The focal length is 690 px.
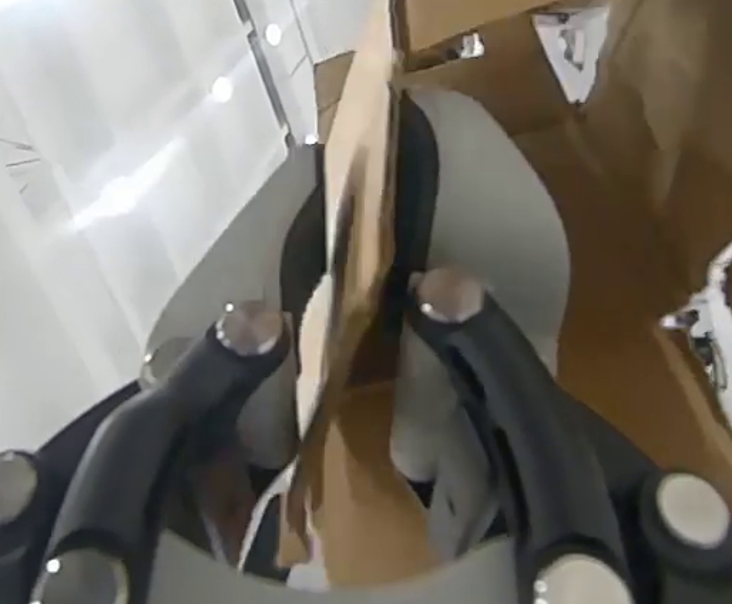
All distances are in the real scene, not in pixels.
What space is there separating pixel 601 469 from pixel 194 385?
0.047 m

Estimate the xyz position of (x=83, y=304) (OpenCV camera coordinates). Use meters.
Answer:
(-1.851, 0.019, 4.708)

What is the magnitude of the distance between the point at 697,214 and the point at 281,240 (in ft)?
0.353

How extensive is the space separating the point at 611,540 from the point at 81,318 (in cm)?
498.7

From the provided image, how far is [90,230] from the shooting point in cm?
475.5

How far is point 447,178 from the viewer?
0.328 feet

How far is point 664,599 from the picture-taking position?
0.072 meters

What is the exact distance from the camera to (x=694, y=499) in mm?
79

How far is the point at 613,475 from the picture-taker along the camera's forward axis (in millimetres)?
84

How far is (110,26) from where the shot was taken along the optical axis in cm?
487.9

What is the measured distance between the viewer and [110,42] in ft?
16.020

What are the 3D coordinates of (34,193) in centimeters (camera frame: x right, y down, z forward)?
(-212.6, -70.1, 439.3)

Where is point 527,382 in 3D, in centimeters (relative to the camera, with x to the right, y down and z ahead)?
(2.0, 0.8, 8.3)

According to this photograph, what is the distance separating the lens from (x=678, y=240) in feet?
0.559

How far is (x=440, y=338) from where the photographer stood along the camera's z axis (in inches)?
3.47
